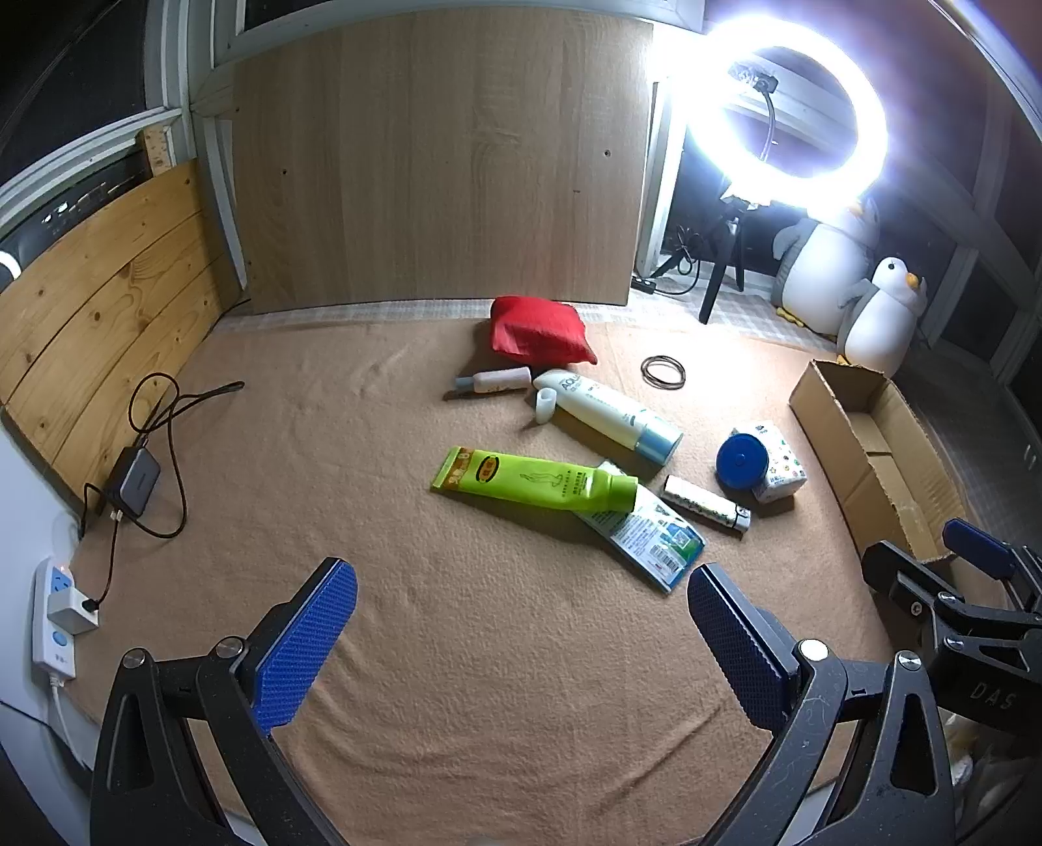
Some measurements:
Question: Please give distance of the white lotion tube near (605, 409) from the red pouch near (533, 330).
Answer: Close to 10.8 cm.

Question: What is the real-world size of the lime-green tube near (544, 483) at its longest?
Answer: close to 15.5 cm

